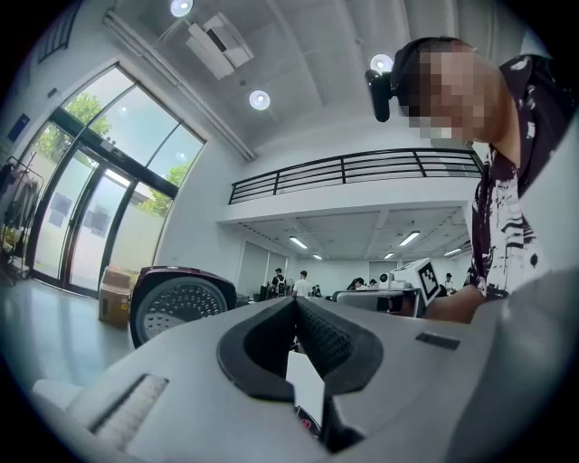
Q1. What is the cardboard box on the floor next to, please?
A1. The cardboard box is next to the large glass doors.

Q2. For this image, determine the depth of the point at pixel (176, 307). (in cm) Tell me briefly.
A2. The camera is 23 cm from the point at pixel (176, 307).

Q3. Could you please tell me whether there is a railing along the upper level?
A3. Yes, there is.

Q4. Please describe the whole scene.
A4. This is a fisheye view of a bright, high-ceilinged indoor space with white walls, tall glass doors on the left and an upper level with a black railing. Dark gripper jaws are in the foreground, and a person with a blurred face, wearing a dark and white patterned shirt and a black device on the head, is on the right. Several other people are visible in the background under the upper level.

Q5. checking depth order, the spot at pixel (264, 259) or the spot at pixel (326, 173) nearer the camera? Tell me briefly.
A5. Closer: the spot at pixel (326, 173)

